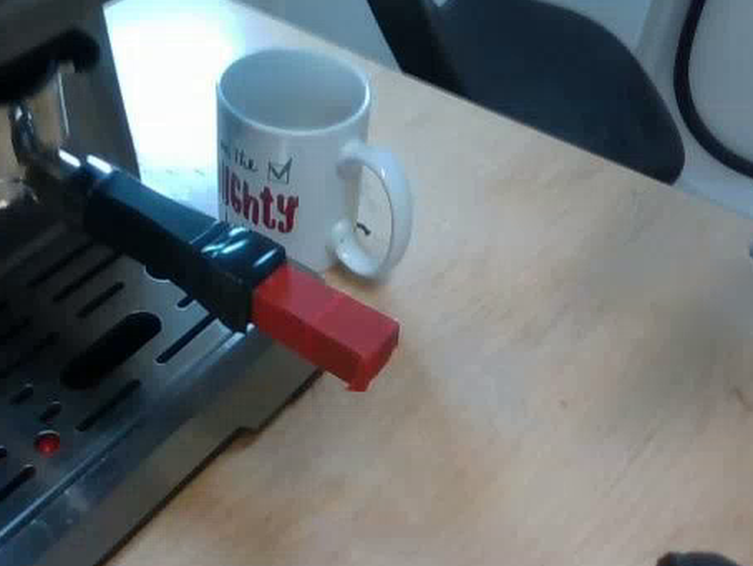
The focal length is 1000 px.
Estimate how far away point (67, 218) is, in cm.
35.8
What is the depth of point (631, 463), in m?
0.494
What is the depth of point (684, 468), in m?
0.494
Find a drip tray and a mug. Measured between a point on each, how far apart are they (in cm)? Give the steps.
Drip tray: at (72, 390), depth ≈ 42.7 cm
Mug: at (292, 108), depth ≈ 56.5 cm
Difference across the image ≈ 18.5 cm
Depth difference = 56.5 - 42.7 = 13.8 cm
Straight-line distance = sqrt(difference across the image^2 + depth difference^2) = sqrt(18.5^2 + 13.8^2) = 23.1 cm
